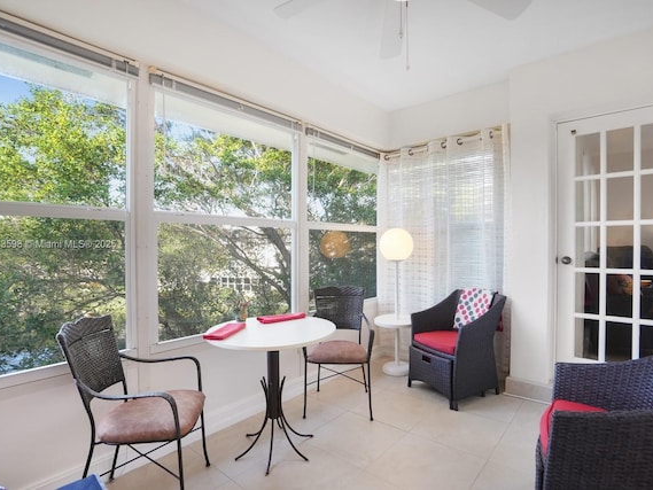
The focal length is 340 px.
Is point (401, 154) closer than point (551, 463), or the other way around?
point (551, 463)

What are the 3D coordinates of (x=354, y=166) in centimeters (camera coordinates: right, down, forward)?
(31, -85, 367)

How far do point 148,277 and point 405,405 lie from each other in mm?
2073

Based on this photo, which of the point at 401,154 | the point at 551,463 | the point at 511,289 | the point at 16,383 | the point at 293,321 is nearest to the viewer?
the point at 551,463

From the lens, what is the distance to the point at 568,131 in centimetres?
265

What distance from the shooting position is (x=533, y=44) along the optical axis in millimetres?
2446

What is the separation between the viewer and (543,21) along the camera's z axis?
219 centimetres

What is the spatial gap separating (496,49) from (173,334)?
3.10 m

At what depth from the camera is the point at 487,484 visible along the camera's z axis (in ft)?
5.62

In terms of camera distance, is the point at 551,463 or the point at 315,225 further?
the point at 315,225

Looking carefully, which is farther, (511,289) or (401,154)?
(401,154)

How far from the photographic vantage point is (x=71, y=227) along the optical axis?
1.82 m

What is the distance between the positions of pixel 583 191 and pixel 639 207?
0.37m

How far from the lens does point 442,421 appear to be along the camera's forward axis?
7.74ft

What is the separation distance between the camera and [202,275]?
235 cm

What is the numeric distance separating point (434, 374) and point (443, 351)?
22 cm

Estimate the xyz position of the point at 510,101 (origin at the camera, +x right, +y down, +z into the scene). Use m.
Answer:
(1.58, -1.24, 2.84)

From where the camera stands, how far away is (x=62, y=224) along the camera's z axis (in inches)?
70.4

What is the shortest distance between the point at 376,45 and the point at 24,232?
2.49 meters

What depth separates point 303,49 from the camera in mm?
2614

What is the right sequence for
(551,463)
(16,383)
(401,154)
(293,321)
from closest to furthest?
(551,463) → (16,383) → (293,321) → (401,154)

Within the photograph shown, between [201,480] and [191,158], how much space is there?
191 cm

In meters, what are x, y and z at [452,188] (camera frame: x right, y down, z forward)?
(1.26, -0.56, 3.29)
